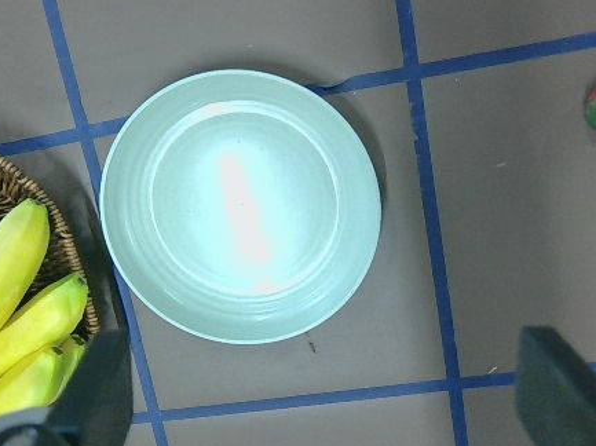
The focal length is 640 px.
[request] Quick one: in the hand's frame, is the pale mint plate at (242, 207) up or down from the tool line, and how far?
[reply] 4.0 cm down.
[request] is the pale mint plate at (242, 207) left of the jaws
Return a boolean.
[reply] True
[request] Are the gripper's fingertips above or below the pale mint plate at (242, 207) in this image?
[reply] Below.
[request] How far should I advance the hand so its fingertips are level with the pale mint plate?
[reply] 30.1 cm.
